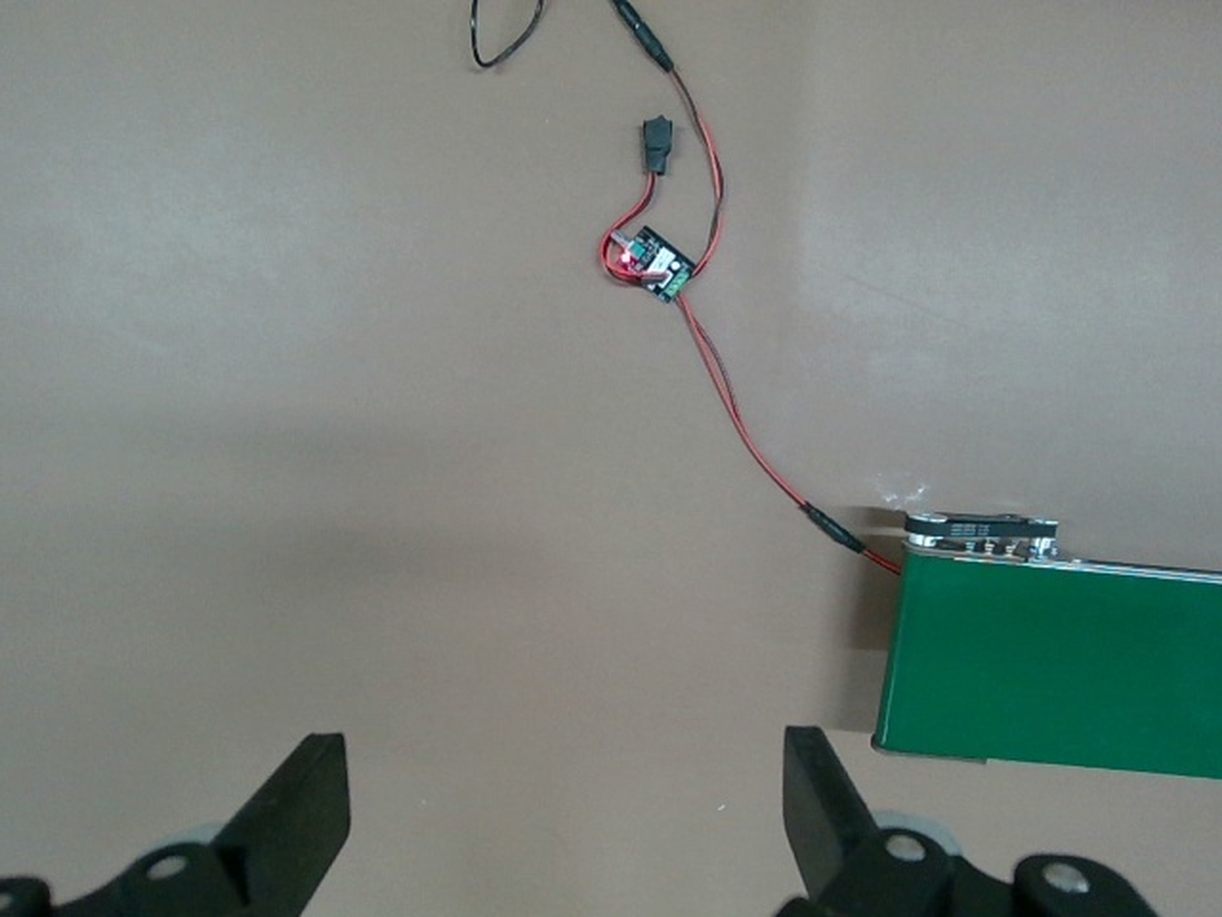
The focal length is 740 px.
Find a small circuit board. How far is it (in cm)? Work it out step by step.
Location: (652, 256)
Endpoints: (628, 243), (682, 286)
Span in pixels = sqrt((682 - 628)^2 + (286 - 243)^2) = 69 px
Physical span ≈ 5.0 cm
Distance from the camera = focal length * physical span / span in pixels = 740 * 5.0 / 69 = 53.6 cm
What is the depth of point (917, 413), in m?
0.570
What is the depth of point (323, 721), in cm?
61.4
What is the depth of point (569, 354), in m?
0.566
